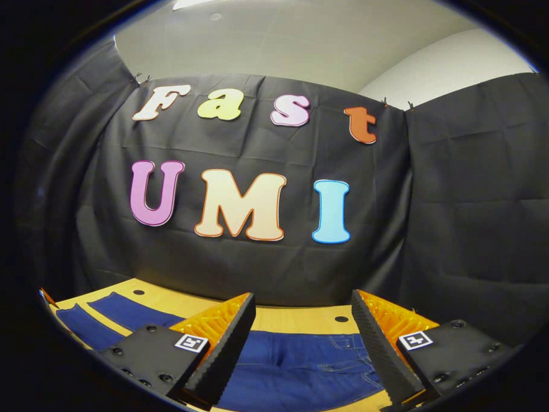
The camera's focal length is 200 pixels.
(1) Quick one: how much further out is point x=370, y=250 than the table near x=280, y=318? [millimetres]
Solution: 178
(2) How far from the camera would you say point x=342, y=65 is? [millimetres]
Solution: 1127
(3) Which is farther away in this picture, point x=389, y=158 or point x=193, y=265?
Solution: point x=389, y=158
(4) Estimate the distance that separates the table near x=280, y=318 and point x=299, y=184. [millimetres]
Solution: 609
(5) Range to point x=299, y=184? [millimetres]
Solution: 769
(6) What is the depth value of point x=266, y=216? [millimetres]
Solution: 750
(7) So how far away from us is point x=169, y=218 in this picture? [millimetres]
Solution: 714
